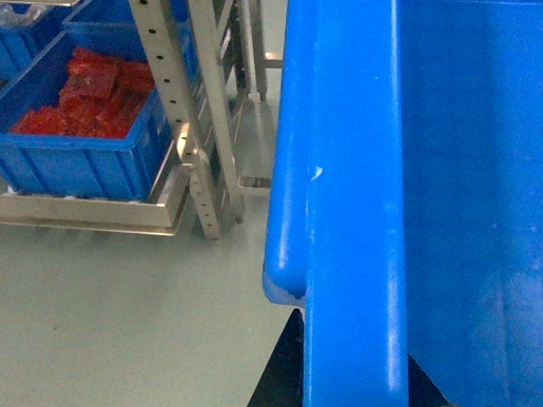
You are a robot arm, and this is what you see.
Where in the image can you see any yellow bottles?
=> Not in this picture
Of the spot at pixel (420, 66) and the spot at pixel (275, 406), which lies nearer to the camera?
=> The spot at pixel (275, 406)
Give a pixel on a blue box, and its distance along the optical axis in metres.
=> (78, 169), 0.931 m
